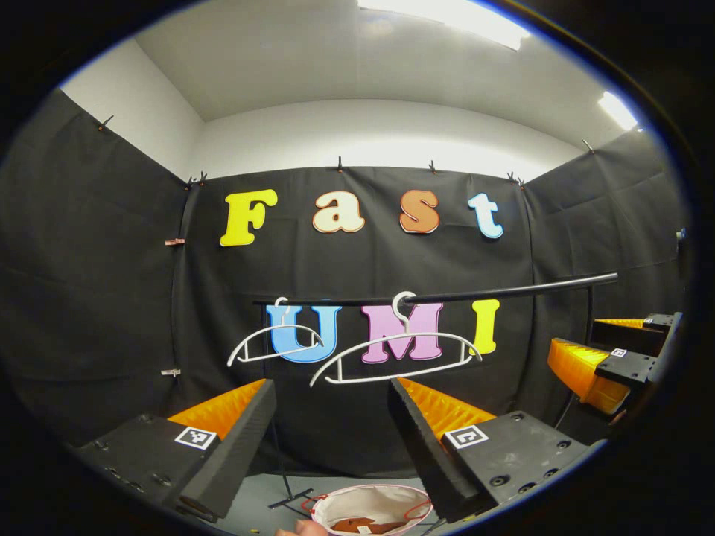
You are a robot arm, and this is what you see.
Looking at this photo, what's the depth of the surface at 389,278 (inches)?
It's about 41.9 inches away.
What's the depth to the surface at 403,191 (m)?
Close to 1.154 metres.
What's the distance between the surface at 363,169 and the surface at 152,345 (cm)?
They're about 147.5 centimetres apart.
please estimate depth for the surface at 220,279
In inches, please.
The surface at 220,279 sits about 40.0 inches away.
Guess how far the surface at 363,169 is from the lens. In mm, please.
Roughly 1200 millimetres.
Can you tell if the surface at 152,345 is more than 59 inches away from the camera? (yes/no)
no
